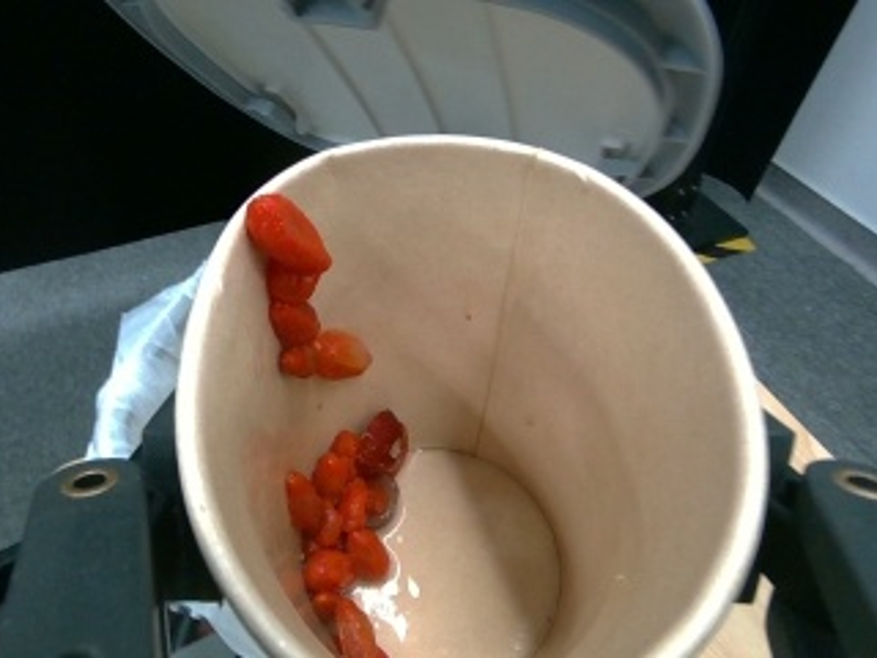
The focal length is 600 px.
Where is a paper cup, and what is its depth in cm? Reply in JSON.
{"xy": [519, 289], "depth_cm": 12.5}
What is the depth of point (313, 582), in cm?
10.9
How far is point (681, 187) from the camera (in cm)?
150.3
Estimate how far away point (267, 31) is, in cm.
22.3
